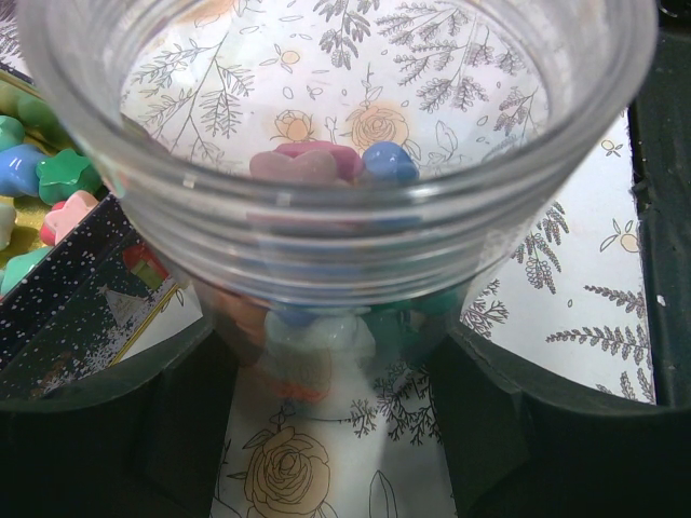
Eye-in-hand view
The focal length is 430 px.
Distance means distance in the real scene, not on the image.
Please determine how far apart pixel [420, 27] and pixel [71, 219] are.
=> roughly 19.5 cm
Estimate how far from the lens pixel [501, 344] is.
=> roughly 15.1 cm
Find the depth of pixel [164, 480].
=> roughly 8.1 cm
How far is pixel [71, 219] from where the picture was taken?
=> roughly 13.5 cm
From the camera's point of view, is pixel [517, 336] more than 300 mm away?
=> no
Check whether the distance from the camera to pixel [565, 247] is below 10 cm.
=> no
